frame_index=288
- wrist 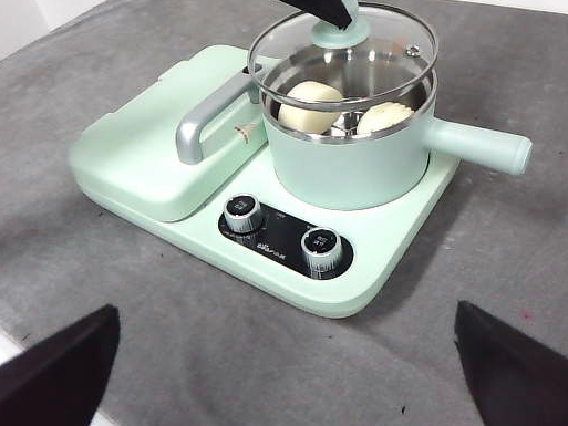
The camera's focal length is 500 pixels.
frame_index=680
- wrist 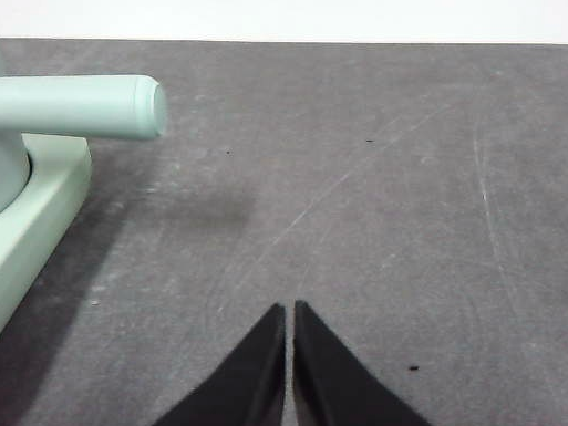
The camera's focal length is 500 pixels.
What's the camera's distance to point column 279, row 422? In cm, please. roughly 11.2 cm
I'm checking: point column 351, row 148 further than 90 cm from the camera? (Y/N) N
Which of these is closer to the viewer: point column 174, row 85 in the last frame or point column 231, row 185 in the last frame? point column 231, row 185 in the last frame
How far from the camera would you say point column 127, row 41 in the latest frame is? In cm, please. roughly 66.3 cm
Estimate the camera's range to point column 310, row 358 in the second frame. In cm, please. roughly 9.3 cm
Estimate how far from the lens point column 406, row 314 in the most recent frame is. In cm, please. roughly 27.5 cm
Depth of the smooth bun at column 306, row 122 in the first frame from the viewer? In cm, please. roughly 43.3 cm
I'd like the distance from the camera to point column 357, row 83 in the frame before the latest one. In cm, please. roughly 45.2 cm
